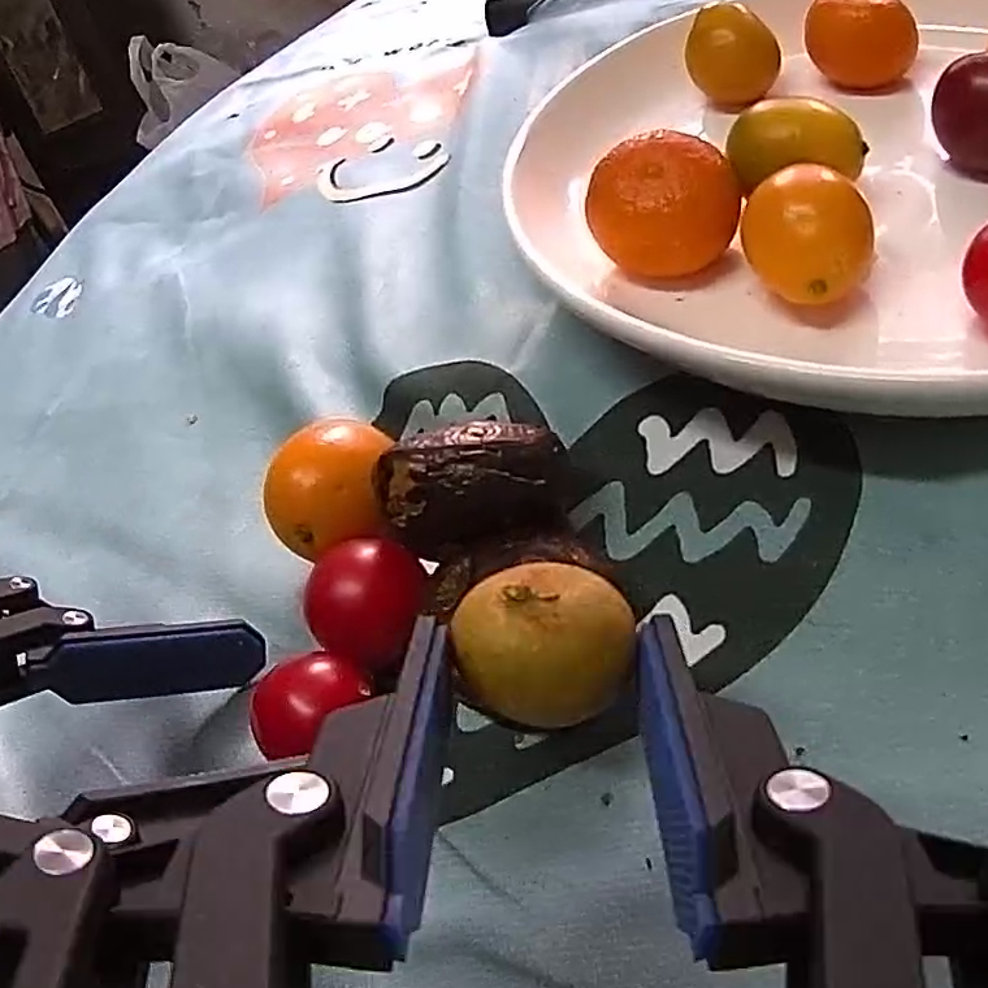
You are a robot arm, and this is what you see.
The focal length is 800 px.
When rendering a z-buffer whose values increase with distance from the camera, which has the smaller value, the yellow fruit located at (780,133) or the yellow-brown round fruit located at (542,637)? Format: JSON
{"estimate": "the yellow-brown round fruit"}
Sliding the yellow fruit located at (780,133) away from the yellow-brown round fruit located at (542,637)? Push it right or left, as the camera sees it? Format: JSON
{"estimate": "right"}
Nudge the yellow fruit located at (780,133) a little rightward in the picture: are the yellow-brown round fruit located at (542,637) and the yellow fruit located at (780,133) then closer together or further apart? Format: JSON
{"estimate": "further apart"}
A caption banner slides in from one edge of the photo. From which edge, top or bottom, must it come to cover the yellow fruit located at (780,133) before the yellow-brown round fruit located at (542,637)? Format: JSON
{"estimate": "top"}
